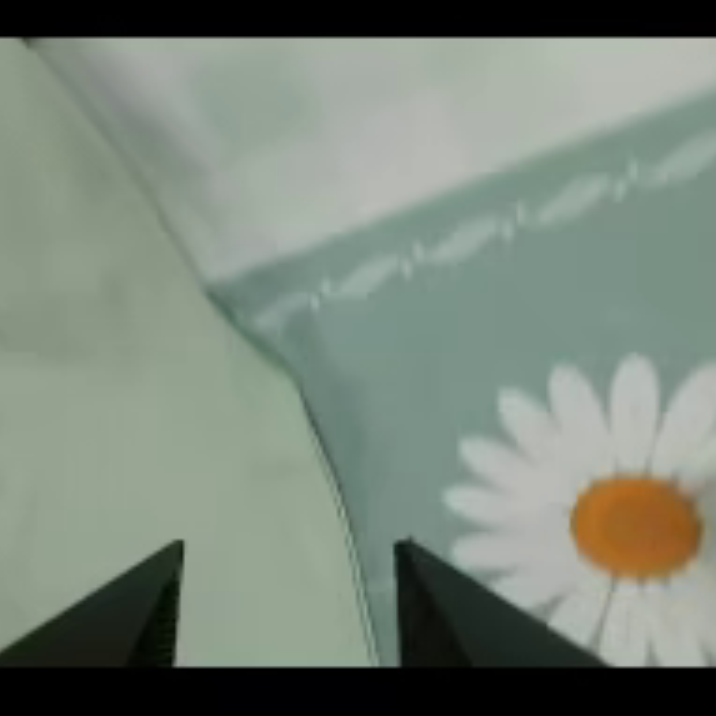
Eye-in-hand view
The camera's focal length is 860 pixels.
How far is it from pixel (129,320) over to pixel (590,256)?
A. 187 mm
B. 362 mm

A

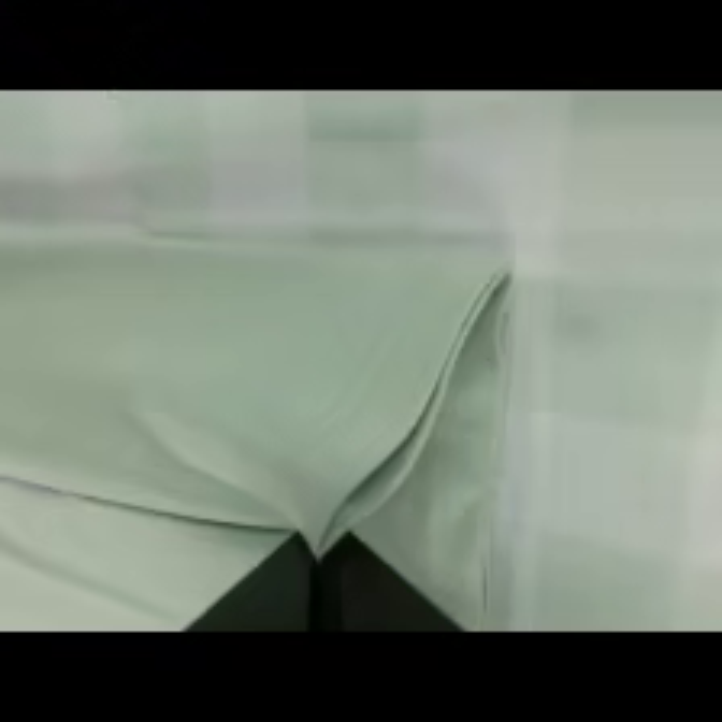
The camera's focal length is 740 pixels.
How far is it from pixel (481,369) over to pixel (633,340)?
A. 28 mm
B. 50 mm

B

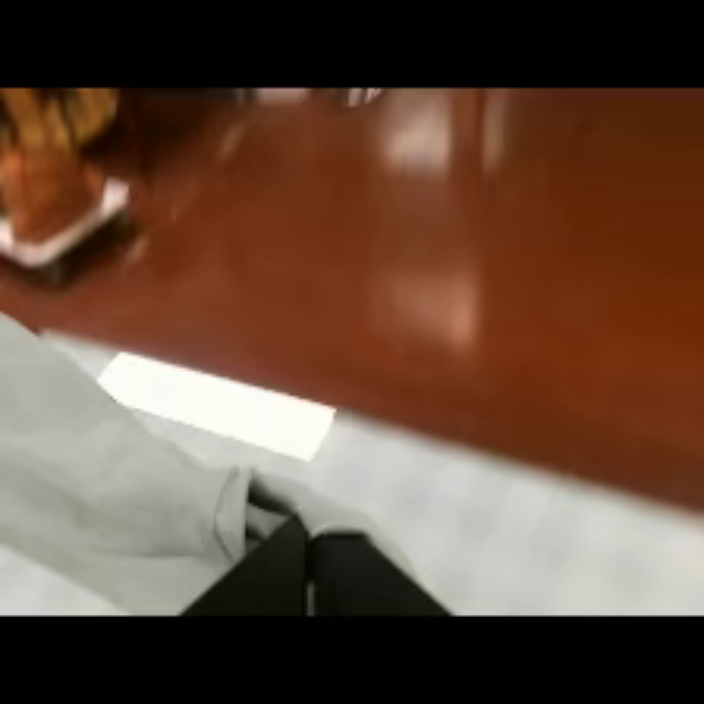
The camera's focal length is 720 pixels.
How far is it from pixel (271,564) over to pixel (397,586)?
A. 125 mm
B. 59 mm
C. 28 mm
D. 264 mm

C

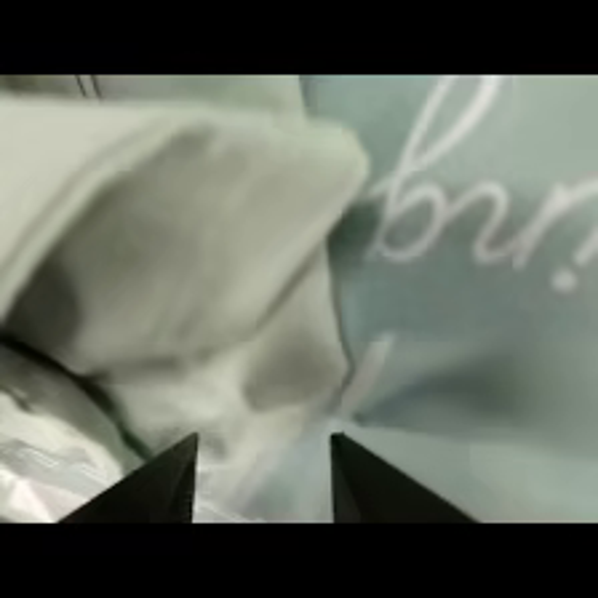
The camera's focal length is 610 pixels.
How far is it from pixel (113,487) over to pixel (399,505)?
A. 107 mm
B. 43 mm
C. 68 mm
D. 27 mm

C

